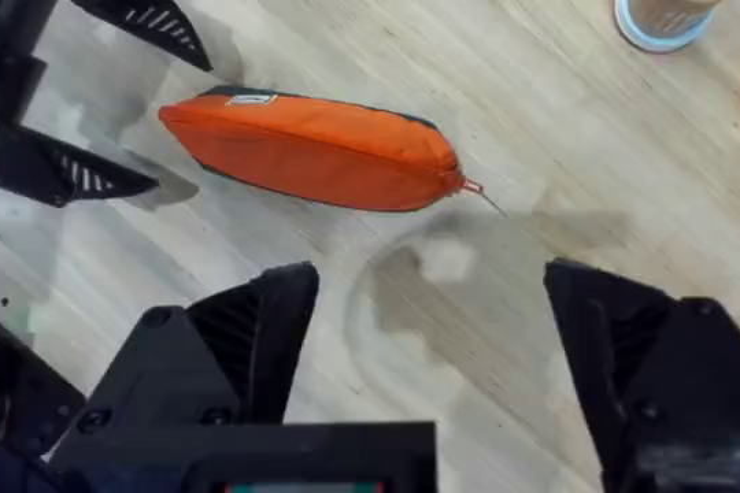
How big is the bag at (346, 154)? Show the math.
Real span ≈ 23.6 cm
Opposite edges: (163, 124), (462, 174)
Apparent span = √((462 - 163)² + (174 - 124)²) = 303 px
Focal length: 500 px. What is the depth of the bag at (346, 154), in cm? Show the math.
Depth = focal length × real span / apparent span = 500 × 23.6 / 303 = 38.9 cm
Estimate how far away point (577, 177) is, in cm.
44.8
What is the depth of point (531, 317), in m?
0.451
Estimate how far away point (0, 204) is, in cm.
45.9
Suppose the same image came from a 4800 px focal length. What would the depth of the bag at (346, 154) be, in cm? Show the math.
Depth = focal length × real span / apparent span = 4800 × 23.6 / 303 = 373.9 cm
